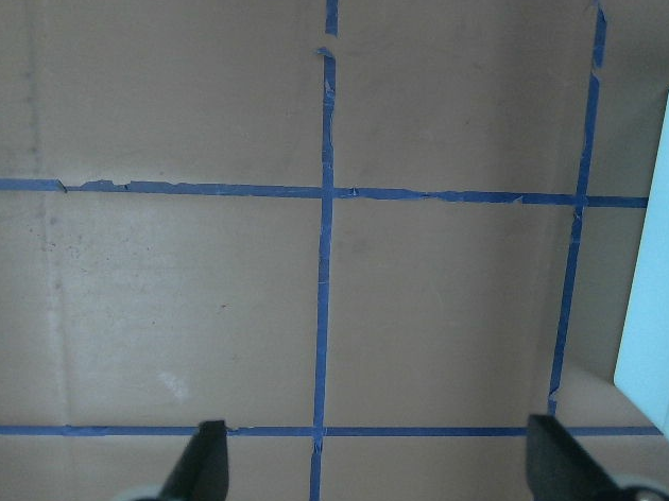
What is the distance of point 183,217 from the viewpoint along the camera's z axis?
44.6cm

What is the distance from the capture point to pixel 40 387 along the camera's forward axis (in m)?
0.475

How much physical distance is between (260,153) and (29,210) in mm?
212

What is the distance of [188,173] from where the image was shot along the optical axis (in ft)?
1.437

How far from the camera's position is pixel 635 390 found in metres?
0.461

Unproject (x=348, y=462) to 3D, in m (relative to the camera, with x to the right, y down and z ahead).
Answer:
(0.015, 0.218, 0.506)

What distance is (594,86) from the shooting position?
0.436m

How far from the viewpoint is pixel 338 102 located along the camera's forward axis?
430mm

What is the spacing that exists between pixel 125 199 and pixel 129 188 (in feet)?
0.033

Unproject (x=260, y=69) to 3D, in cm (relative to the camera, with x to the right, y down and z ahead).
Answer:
(-6.3, -15.6, 42.2)

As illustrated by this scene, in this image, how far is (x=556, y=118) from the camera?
1.447ft

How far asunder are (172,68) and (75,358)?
0.284 m

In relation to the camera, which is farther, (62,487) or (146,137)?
(62,487)

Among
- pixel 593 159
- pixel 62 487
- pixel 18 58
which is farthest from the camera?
pixel 62 487

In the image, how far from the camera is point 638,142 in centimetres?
44.9

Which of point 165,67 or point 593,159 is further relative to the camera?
point 593,159

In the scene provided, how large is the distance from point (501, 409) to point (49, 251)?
46.2cm

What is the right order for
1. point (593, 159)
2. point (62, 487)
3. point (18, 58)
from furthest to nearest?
point (62, 487)
point (593, 159)
point (18, 58)

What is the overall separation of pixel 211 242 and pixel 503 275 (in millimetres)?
278

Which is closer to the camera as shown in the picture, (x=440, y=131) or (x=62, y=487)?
(x=440, y=131)

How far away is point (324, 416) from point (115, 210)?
28.0cm

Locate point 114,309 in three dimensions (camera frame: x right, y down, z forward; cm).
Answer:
(-20.6, 5.5, 46.1)

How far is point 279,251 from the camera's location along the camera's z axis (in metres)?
0.456
